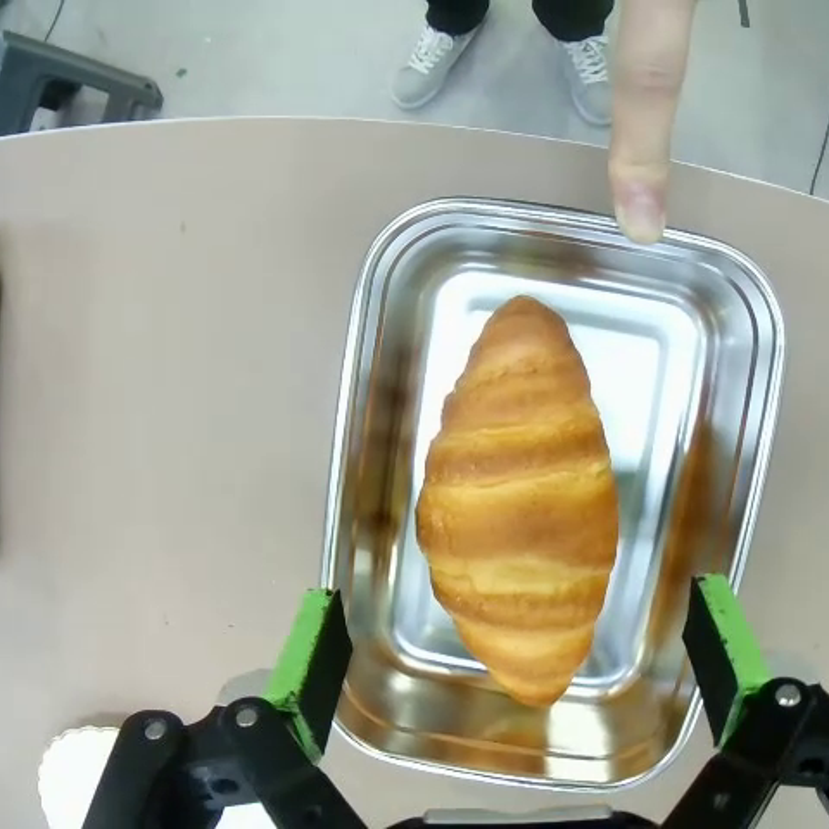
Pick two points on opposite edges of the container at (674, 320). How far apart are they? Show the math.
Actual size ~ 12.9 cm
Edges: (332, 465), (752, 528)
Size in pixels = sqrt((752 - 332)**2 + (528 - 465)**2) = 425 px
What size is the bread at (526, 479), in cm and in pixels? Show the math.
Actual size ~ 11.9 cm
Edges: (488, 667), (560, 318)
Size in pixels = sqrt((560 - 488)**2 + (667 - 318)**2) = 356 px
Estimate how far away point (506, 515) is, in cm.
18.4
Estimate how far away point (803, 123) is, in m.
1.041
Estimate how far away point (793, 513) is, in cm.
23.0
